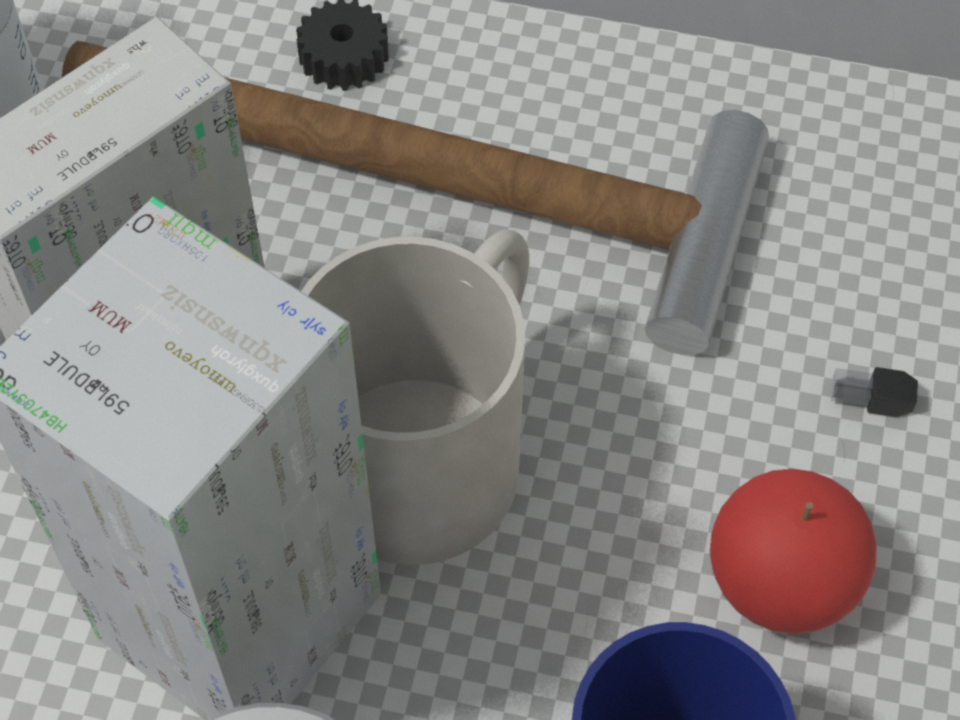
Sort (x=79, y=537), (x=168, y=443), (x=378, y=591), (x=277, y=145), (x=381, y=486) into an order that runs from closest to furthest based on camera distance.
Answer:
(x=168, y=443), (x=79, y=537), (x=381, y=486), (x=378, y=591), (x=277, y=145)

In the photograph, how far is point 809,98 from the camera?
794 mm

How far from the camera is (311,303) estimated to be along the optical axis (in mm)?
504

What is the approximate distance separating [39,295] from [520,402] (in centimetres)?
17.2

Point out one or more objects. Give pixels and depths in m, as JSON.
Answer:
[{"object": "box", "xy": [196, 462], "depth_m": 0.478}, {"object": "mug", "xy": [433, 377], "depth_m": 0.712}]

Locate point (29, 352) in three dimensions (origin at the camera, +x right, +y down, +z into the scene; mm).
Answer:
(-126, -2, 496)

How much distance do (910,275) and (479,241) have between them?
0.183m

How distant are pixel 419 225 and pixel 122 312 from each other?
0.271m

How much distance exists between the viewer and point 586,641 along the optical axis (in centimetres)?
66.2

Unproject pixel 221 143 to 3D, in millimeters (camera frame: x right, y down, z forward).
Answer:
(-87, -73, 595)

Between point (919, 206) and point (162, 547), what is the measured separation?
1.329 feet

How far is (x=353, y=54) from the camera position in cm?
78.6

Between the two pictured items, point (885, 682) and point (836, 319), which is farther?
point (836, 319)

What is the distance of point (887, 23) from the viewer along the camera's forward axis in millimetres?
1105

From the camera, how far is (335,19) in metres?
0.797

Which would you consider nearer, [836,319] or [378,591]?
[378,591]

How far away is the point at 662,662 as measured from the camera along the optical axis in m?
0.594

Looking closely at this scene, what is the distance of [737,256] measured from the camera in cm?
75.1
